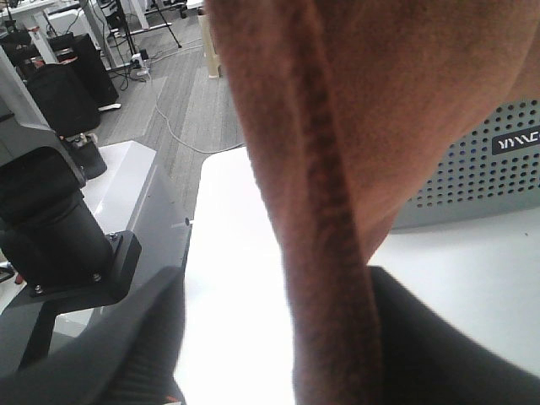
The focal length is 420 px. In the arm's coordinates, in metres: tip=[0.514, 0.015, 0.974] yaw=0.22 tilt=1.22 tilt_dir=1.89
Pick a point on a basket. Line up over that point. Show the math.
Basket: pixel (472, 161)
Going straight down, the gripper lands: below the picture
Offset right in the picture ≈ 0.162 m
Offset up in the picture ≈ 0.262 m
Picture right, in the arm's axes = (cos(yaw), sin(yaw)) = (cos(0.22), sin(0.22)) = (0.976, 0.218)
Picture up, in the arm's axes = (-sin(yaw), cos(yaw)) = (-0.218, 0.976)
Move = offset right × picture right + offset up × picture up = 0.162 × (0.976, 0.218) + 0.262 × (-0.218, 0.976) = (0.101, 0.291) m
New position = tip + move = (0.514, 0.015) + (0.101, 0.291) = (0.615, 0.306) m
Distance to move = √(0.101² + 0.291²) = 0.308 m
Lined up before moving (within 0.02 m)? 0.308 ≥ 0.02, so no
